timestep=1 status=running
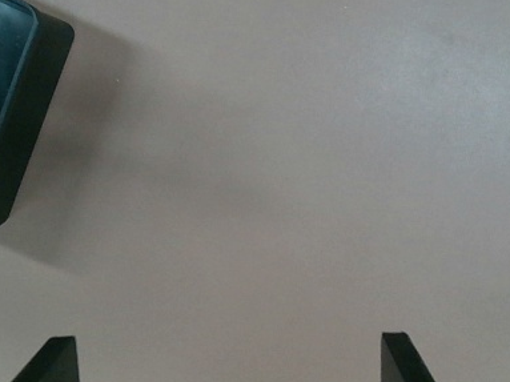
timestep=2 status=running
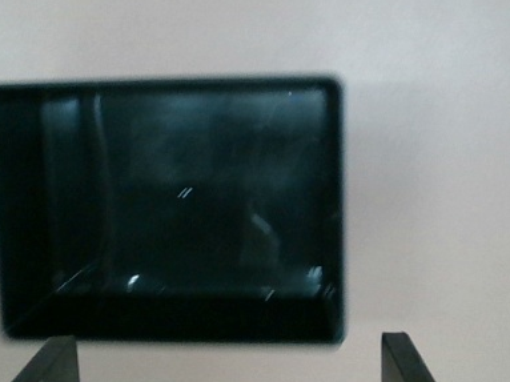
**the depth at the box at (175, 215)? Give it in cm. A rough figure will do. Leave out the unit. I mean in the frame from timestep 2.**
55

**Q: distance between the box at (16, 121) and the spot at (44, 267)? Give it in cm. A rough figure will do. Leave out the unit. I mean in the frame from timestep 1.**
17

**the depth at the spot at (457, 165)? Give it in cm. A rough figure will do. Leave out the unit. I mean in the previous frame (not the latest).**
50

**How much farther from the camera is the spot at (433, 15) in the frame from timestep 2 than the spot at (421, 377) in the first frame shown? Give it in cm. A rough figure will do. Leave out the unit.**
36

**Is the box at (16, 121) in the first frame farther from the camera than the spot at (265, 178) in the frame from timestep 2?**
No

